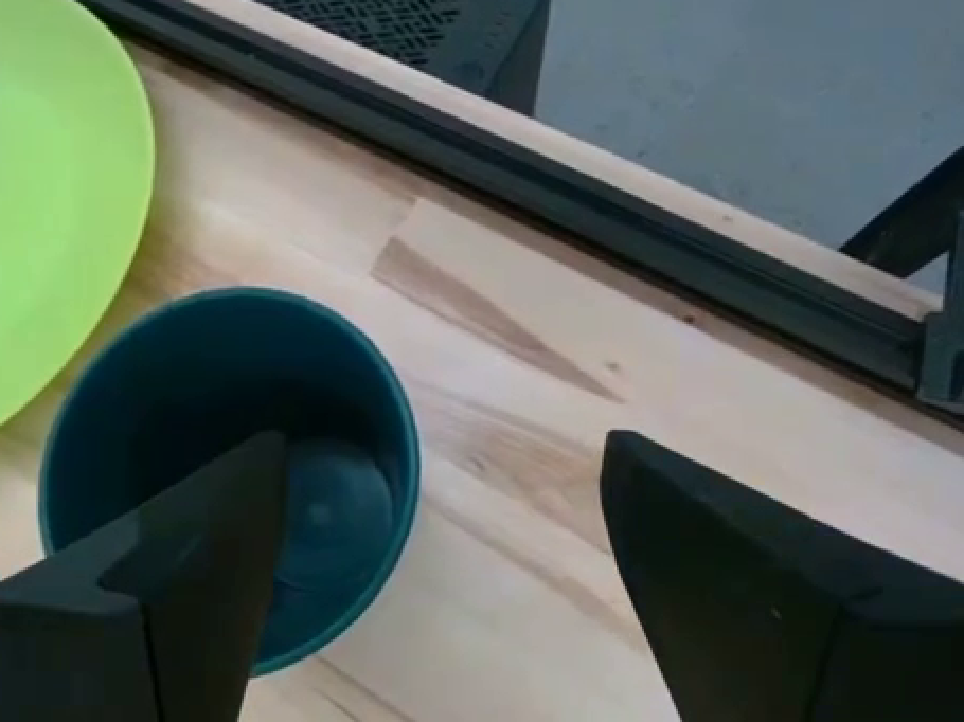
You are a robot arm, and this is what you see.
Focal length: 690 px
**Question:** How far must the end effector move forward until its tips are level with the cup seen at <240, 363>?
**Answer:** Close to 0.081 meters.

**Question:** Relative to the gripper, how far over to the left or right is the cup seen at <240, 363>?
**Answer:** Close to 0.051 meters left.

